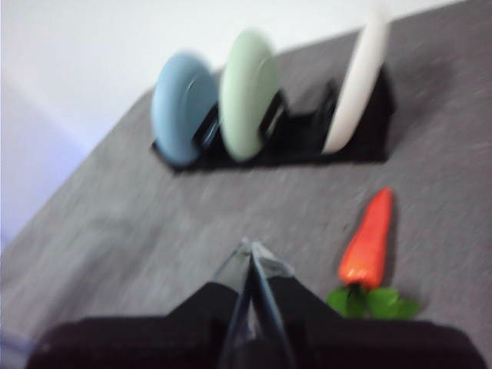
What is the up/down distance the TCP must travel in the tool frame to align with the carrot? You need 12.4 cm down.
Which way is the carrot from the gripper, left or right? The carrot? right.
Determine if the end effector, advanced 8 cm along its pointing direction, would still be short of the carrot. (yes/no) Yes.
